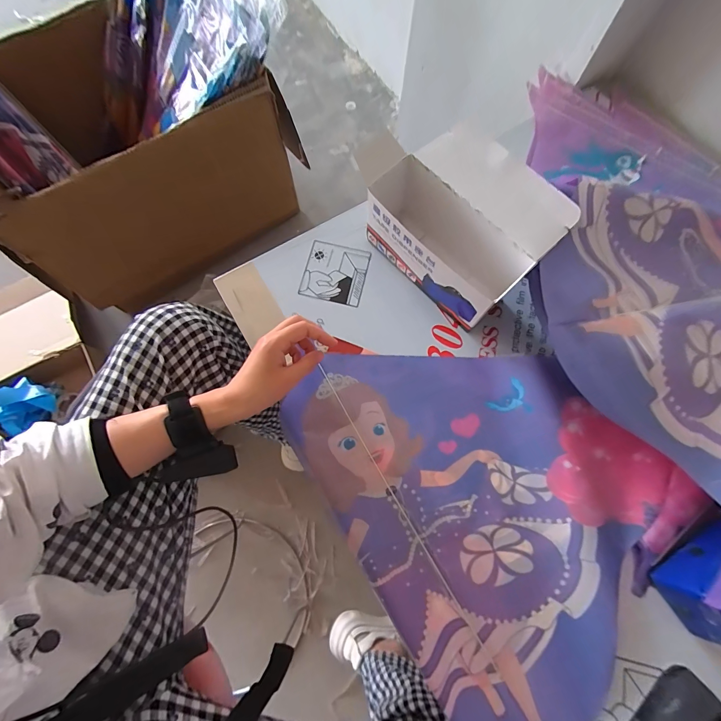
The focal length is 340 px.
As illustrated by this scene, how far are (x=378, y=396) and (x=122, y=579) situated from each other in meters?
0.336

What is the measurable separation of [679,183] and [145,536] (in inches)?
34.37

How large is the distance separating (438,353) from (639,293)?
0.826 feet

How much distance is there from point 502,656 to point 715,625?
21.0 centimetres

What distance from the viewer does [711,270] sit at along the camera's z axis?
0.451m

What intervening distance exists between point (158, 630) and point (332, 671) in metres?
0.610

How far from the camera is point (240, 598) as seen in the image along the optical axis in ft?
2.573

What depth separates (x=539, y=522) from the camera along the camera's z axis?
0.416m

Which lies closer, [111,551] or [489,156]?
[111,551]

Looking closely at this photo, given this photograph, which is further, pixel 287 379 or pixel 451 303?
pixel 451 303

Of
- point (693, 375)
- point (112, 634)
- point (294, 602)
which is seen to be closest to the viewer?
point (112, 634)

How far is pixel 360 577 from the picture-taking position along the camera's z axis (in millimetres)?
808

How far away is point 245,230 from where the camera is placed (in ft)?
3.305

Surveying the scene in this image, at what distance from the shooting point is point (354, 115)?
1.157m

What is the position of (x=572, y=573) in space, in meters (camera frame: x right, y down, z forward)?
(0.244, 0.247, 0.397)

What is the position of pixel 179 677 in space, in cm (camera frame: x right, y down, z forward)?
(-18.4, 32.3, 35.0)

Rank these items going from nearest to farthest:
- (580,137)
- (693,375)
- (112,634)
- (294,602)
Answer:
(112,634) < (693,375) < (580,137) < (294,602)

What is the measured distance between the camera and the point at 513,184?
420mm

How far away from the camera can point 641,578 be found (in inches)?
15.68

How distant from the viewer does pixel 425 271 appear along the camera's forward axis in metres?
0.445

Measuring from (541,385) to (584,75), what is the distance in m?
0.544

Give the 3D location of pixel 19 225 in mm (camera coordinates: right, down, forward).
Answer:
(-728, -290, 734)

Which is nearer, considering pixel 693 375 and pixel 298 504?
pixel 693 375
